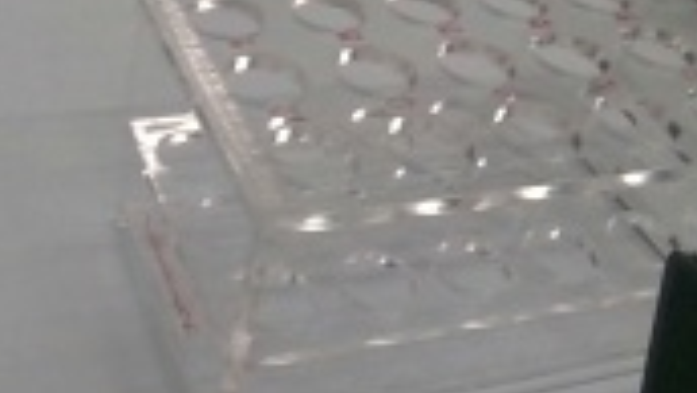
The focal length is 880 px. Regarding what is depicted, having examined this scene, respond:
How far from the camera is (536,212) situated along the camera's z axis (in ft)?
0.618

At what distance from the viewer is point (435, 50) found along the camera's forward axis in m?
0.199

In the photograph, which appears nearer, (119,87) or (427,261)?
(427,261)

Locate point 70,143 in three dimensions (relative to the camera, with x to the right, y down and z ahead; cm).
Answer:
(-8.3, -1.6, 25.7)

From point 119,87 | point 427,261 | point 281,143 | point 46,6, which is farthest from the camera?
point 46,6

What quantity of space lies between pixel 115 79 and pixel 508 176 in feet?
0.521

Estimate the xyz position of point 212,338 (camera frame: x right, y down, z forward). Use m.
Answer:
(-0.029, 0.030, 0.186)

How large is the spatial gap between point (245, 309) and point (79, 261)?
8.1 cm

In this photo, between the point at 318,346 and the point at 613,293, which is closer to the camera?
the point at 318,346

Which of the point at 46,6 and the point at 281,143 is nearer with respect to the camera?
the point at 281,143

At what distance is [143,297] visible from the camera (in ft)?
0.715

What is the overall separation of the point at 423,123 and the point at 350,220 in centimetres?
3.3

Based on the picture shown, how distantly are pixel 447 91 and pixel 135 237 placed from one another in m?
0.089

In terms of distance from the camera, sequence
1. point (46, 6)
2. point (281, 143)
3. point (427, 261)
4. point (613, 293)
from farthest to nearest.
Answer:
point (46, 6)
point (613, 293)
point (427, 261)
point (281, 143)

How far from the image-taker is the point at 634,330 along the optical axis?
23.4 centimetres

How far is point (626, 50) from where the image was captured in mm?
214

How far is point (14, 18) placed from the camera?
30.1 centimetres

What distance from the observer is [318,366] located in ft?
0.684

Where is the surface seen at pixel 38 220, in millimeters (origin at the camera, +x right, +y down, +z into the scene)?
(-84, 6, 229)

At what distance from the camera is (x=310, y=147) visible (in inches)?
6.50

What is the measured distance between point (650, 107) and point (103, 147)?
0.147m

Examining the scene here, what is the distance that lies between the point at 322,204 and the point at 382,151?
21mm

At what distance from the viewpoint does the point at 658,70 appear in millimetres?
210
